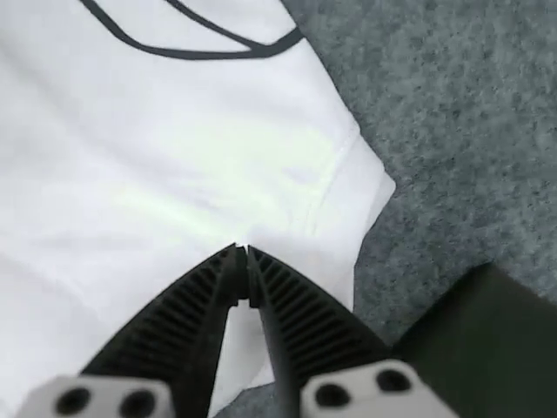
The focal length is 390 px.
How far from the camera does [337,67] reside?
0.503 feet

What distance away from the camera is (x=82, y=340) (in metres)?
0.153

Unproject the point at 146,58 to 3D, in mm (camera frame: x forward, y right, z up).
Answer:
(140, -45, 51)

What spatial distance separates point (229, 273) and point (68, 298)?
0.074 meters

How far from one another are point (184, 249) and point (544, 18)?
0.174 meters

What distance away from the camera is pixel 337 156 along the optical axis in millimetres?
156

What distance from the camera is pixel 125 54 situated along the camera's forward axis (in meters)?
0.139

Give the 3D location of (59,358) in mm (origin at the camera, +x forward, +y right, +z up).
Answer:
(153, -83, -60)

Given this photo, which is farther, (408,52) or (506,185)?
(506,185)

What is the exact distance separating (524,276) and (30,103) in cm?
23.0

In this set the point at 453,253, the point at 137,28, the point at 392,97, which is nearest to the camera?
the point at 137,28

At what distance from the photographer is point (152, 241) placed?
15.1 cm

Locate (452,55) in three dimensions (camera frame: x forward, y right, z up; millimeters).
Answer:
(160, 72, 60)

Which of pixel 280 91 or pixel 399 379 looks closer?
pixel 399 379

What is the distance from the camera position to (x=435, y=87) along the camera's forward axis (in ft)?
0.533

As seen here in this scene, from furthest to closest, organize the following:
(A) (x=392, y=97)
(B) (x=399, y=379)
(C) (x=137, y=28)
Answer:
(A) (x=392, y=97) > (C) (x=137, y=28) > (B) (x=399, y=379)

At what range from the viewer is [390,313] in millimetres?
191

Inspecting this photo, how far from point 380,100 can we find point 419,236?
0.210 feet

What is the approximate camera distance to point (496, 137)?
0.172 m

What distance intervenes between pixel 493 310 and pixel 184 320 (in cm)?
15.4

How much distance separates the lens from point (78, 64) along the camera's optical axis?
0.137 meters

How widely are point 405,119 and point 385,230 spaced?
0.048 meters
